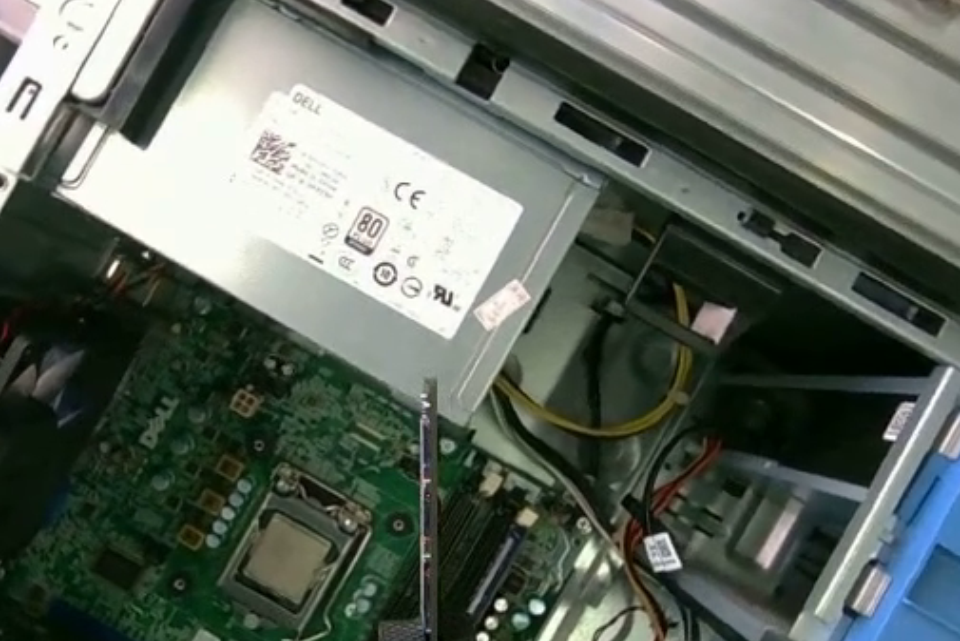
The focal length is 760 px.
> In this wrist photo, which way must the square metal CPU socket be shifted sideways to sit at the horizontal centre?
Right
> With the grey sheet-metal power supply as the destination, does the green motherboard @ (181, 503) travel closer to the camera or farther from the camera?
Closer
> Direction check: does moving the green motherboard @ (181, 503) to the grey sheet-metal power supply mean going left or right in the image?
Right
> Toward the grey sheet-metal power supply, does the green motherboard @ (181, 503) need to move up or down in the image?
Up
